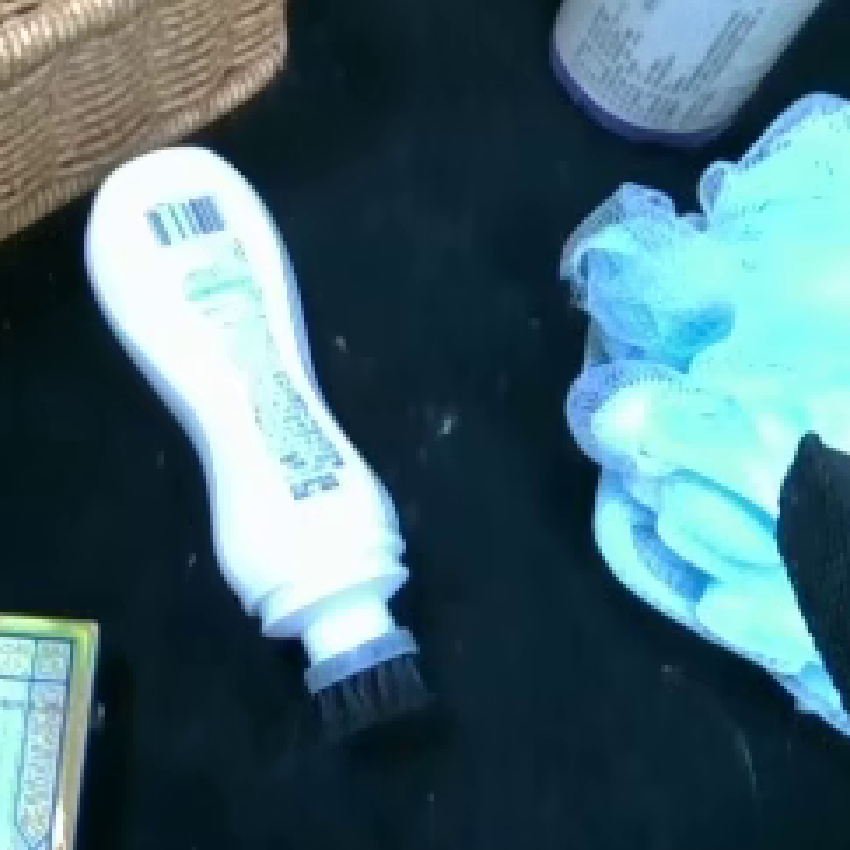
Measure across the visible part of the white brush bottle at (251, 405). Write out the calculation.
True span ≈ 14.7 cm
Edge pixels: (139, 158), (392, 715)
Span in the image = sqrt((392 - 139)^2 + (715 - 158)^2) = 612 px
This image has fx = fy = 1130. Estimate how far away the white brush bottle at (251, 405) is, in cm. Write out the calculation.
Distance = focal length * true span / span in the image = 1130 * 14.7 / 612 = 27.1 cm
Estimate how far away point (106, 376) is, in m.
0.29
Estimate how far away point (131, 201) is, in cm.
27.3
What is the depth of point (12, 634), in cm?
25.1
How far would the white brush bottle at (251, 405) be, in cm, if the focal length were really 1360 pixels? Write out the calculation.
Distance = focal length * true span / span in the image = 1360 * 14.7 / 612 = 32.7 cm
